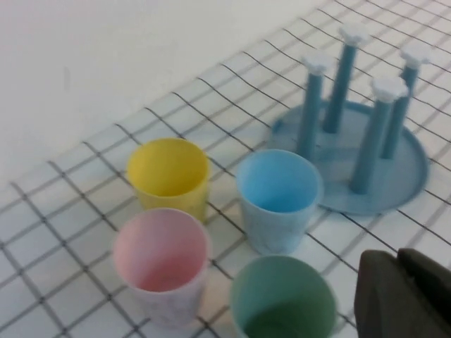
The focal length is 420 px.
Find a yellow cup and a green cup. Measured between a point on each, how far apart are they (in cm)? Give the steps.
Yellow cup: at (168, 168), depth ≈ 43.3 cm
Green cup: at (280, 299), depth ≈ 34.3 cm
Difference in the image plane ≈ 14.8 cm
Depth difference = 43.3 - 34.3 = 9.0 cm
Distance = sqrt(difference in the image plane^2 + depth difference^2) = sqrt(14.8^2 + 9.0^2) = 17.3 cm
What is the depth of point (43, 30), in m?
0.432
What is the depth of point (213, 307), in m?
0.404
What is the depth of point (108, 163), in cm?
53.4
